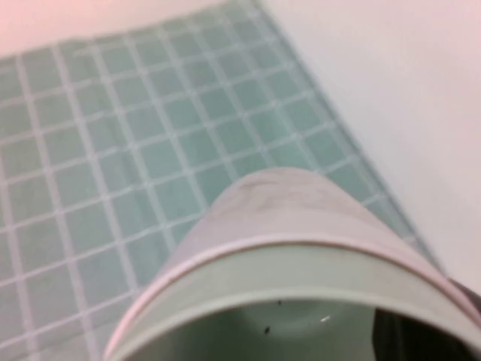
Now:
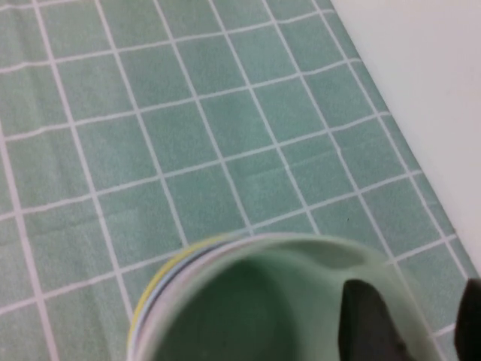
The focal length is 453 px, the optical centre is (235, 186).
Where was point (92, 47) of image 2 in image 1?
[170, 167]
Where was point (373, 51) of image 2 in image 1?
[373, 147]
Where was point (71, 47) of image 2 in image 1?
[156, 169]
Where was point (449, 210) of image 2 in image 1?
[448, 262]
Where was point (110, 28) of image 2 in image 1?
[180, 153]
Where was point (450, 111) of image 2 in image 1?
[433, 189]
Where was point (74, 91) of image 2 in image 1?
[161, 200]
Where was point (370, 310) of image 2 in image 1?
on the gripper
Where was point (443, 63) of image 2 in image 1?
[421, 156]
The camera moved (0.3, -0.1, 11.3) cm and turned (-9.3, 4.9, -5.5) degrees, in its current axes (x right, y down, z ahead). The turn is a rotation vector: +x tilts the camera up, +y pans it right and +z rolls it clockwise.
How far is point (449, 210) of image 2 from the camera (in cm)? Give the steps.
Same point in image 1: (448, 262)
Lens distortion: small
Without the rotation = (448, 262) rotated by (9.3, -4.9, 5.5) degrees = (395, 204)
Shift in x = 395 − 449 = -54 px
Pixels from centre = 395 − 235 = 160 px
Depth = (focal length × move right − pixels from centre × move ahead) ÷ shift = (453 × 0.3 − 160 × 11.3) ÷ (-54) = (135.9 − 1808) ÷ (-54) = -1672.1 ÷ (-54) = 31.0 cm
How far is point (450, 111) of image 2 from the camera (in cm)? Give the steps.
Same point in image 1: (433, 189)
Lens distortion: small
Without the rotation = (433, 189) rotated by (9.3, -4.9, 5.5) degrees = (392, 133)
Shift in x = 392 − 450 = -58 px
Pixels from centre = 392 − 235 = 157 px
Depth = (focal length × move right − pixels from centre × move ahead) ÷ shift = (453 × 0.3 − 157 × 11.3) ÷ (-58) = (135.9 − 1774.1) ÷ (-58) = -1638.2 ÷ (-58) = 28.2 cm
